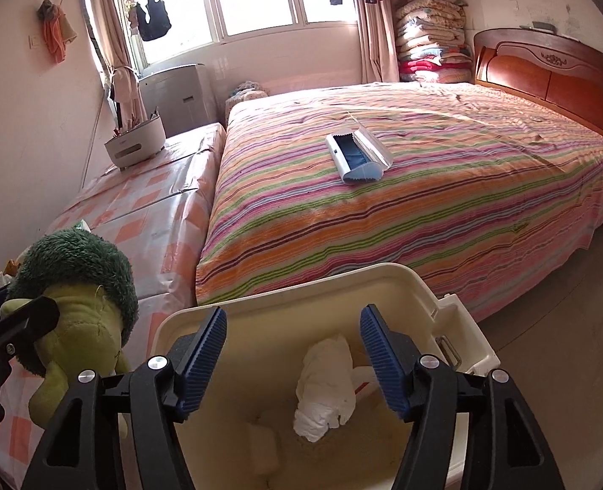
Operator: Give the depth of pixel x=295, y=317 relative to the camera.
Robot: 20.5 centimetres.
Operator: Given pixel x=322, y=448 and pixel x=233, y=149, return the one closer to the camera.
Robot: Pixel x=322, y=448.
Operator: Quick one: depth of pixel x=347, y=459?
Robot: 24.3 centimetres.
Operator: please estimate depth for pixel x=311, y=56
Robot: 214.5 centimetres.
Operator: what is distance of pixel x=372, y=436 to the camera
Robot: 26.0 centimetres.
